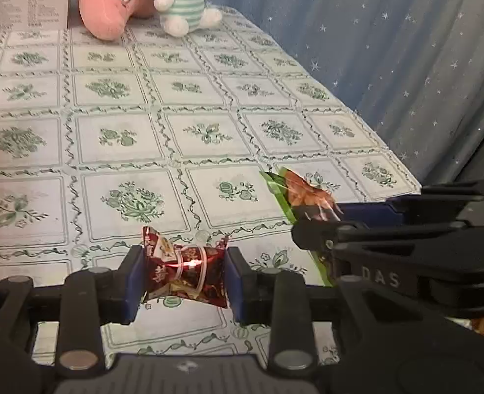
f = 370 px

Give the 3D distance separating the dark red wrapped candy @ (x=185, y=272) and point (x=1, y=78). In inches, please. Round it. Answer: 15 in
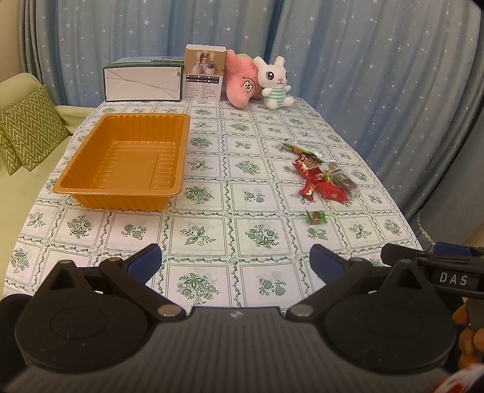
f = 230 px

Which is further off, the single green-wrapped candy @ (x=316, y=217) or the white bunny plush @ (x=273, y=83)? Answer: The white bunny plush
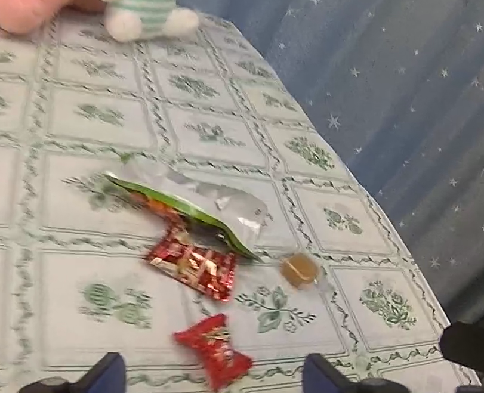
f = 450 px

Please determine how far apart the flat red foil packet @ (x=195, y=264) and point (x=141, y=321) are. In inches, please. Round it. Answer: 2 in
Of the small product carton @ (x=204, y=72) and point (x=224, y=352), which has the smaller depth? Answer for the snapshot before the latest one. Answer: Point (x=224, y=352)
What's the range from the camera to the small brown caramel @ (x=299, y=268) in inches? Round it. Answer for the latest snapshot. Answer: 12 in
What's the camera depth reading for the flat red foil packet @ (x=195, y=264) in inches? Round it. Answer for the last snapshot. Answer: 10 in
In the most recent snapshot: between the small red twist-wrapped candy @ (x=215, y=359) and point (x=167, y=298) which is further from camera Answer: Point (x=167, y=298)
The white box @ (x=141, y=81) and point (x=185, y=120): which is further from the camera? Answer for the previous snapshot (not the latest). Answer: The white box @ (x=141, y=81)
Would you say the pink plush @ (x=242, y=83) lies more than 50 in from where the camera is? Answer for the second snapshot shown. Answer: No
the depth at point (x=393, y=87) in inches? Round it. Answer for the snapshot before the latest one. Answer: 33 in
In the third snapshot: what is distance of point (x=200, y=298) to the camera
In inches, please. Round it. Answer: 10 in
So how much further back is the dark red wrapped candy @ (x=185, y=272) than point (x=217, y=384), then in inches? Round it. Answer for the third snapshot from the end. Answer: 3 in
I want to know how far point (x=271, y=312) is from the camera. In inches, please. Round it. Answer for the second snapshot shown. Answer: 2 in
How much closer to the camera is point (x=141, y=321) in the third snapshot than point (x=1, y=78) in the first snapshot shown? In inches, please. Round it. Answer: 5 in
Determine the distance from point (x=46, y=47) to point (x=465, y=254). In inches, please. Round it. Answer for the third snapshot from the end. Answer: 21 in
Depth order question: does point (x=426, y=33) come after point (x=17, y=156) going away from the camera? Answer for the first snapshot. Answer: Yes
